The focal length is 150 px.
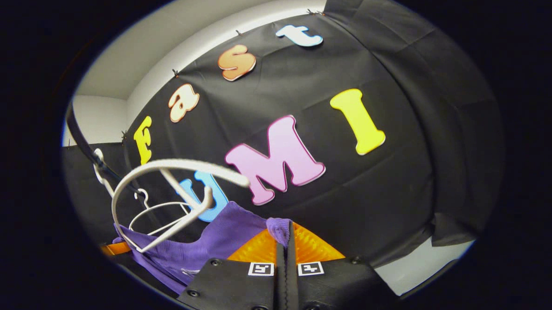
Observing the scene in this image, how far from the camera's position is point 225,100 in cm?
61.0

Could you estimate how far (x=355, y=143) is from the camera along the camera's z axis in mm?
520

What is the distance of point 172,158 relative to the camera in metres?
0.66

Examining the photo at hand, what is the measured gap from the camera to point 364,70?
505mm

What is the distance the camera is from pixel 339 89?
1.735ft

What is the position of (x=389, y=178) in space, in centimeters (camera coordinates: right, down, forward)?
(48.4, 11.6, 49.8)

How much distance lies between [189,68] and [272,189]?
924 mm

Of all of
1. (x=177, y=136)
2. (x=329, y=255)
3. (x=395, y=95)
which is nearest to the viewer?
(x=329, y=255)

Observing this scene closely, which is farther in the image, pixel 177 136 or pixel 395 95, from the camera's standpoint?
pixel 177 136

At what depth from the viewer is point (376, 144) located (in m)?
0.51

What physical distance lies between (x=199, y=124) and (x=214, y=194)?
372mm

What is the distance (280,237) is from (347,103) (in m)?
0.59

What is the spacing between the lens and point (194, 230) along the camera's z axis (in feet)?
2.19

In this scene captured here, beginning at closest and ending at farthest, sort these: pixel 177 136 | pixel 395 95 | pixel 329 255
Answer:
1. pixel 329 255
2. pixel 395 95
3. pixel 177 136

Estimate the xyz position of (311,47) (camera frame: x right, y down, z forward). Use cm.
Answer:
(16.8, -61.1, 54.6)

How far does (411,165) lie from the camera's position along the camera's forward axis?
476 mm

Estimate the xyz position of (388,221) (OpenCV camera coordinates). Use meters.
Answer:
(0.547, 0.375, 0.507)

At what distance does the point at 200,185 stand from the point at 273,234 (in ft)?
2.06

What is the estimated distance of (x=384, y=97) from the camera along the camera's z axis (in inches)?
19.33

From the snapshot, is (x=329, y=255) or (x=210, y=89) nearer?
(x=329, y=255)

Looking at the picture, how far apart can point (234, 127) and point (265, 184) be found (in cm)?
29.5

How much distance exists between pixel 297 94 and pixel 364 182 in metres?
0.49
